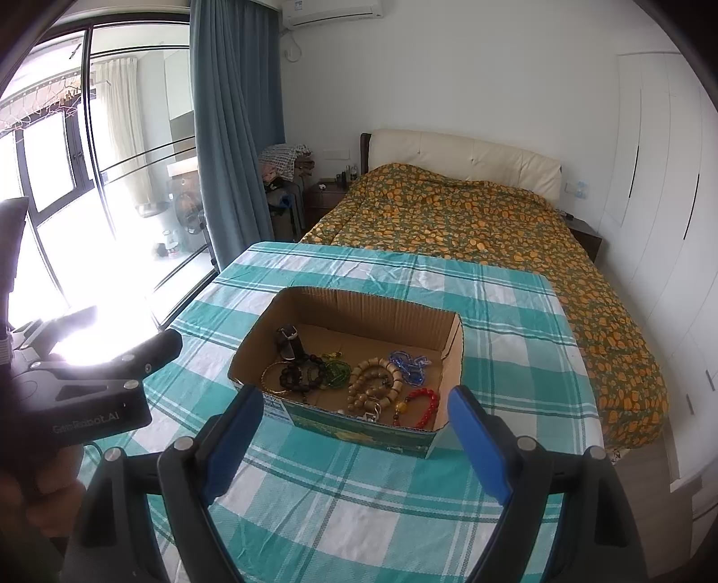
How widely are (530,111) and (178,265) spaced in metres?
3.046

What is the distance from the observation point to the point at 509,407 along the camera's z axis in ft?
1.168

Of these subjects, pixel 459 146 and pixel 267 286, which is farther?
pixel 459 146

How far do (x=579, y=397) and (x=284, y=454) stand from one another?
0.484 m

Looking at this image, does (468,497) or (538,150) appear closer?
(468,497)

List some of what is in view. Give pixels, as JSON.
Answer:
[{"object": "red bead bracelet", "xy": [424, 403]}, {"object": "watch", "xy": [289, 343]}]

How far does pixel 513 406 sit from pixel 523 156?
2201 mm

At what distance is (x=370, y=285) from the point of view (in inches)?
24.04

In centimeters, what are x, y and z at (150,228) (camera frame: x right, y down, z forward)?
(-221.0, -88.7, 230.4)

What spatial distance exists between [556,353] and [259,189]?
198.2cm

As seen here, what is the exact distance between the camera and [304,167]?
7.266ft

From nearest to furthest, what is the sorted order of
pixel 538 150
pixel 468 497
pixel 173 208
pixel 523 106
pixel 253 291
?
pixel 468 497 < pixel 253 291 < pixel 523 106 < pixel 538 150 < pixel 173 208

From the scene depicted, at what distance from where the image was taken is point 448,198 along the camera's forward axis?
176.7 centimetres

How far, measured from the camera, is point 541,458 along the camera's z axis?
2.68 inches

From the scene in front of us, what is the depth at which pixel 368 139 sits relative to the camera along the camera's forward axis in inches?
79.61

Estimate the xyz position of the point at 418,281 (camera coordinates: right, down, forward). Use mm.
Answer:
(147, -65, 614)

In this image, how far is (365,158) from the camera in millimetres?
2127

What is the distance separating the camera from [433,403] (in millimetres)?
366
